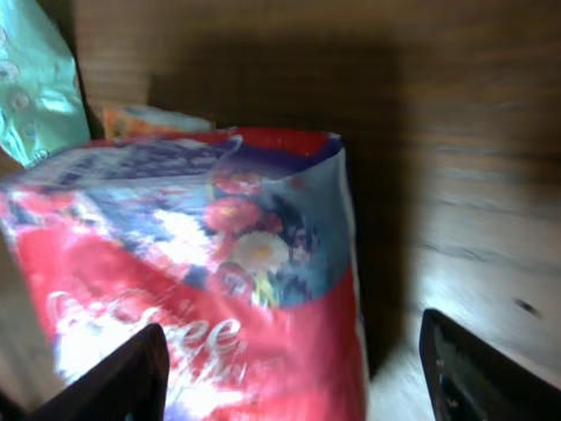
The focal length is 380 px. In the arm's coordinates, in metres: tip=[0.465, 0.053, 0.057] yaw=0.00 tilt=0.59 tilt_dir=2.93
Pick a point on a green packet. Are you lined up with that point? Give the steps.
Green packet: pixel (22, 63)
Spot straight below the gripper: (318, 313)
Offset right in the picture ≈ -0.192 m
Offset up in the picture ≈ 0.075 m
Picture right, in the arm's axes = (cos(yaw), sin(yaw)) = (cos(0.00), sin(0.00)) = (1.000, 0.000)
Picture up, in the arm's axes = (-sin(yaw), cos(yaw)) = (0.000, 1.000)
Move = offset right × picture right + offset up × picture up = -0.192 × (1.000, 0.000) + 0.075 × (0.000, 1.000) = (-0.192, 0.075) m
Goal = tip + move = (0.465, 0.053) + (-0.192, 0.075) = (0.273, 0.128) m
Length of the move = √((-0.192)² + 0.075²) = 0.206 m
Lined up (within 0.02 m)? 0.206 ≥ 0.02, so no
